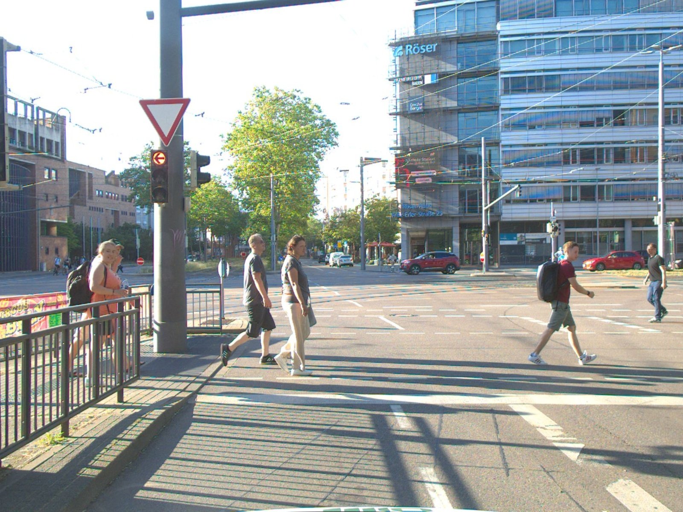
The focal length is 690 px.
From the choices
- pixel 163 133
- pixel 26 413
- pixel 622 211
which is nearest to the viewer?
pixel 26 413

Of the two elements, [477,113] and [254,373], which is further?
[477,113]

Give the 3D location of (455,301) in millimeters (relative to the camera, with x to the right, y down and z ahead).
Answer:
(3751, 1415, 22652)

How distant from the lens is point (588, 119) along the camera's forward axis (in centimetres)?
6329

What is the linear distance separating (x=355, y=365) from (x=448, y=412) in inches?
121

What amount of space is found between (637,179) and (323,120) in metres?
33.2

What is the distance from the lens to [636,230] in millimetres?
64429

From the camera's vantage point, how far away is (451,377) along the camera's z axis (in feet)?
28.8

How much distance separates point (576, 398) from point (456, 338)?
533 centimetres

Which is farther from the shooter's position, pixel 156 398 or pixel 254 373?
pixel 254 373

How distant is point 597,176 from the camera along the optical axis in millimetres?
63115

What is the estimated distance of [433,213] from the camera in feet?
216

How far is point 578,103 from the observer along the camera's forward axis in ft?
208

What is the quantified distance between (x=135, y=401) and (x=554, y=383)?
192 inches

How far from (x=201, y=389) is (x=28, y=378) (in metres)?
3.27

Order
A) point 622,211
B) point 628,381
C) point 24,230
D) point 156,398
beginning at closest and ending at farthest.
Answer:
1. point 156,398
2. point 628,381
3. point 622,211
4. point 24,230

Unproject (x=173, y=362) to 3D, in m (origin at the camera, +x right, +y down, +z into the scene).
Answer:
(-2.44, 1.48, 10.04)

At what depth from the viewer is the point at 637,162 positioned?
63.1m

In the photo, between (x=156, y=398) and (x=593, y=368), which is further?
(x=593, y=368)

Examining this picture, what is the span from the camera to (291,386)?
8.23 metres

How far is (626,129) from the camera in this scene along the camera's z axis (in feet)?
206

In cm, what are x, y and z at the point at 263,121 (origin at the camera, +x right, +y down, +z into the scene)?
(-882, -1441, 7764)

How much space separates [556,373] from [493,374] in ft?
2.83
